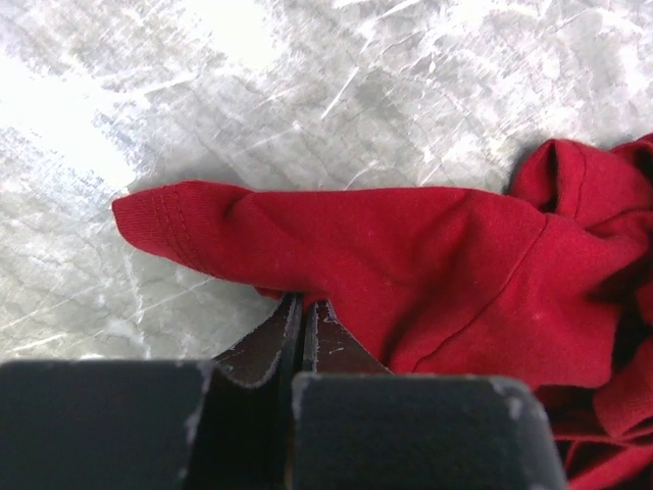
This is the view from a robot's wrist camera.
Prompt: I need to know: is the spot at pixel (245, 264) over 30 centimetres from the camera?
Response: No

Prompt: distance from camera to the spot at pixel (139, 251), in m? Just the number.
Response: 0.133

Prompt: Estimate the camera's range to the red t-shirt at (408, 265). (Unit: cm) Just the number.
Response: 15.0

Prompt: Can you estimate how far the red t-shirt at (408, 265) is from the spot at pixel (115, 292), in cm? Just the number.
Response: 10.4

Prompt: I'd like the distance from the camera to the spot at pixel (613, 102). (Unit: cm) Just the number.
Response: 16.5

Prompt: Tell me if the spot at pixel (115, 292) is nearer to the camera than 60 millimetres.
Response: No

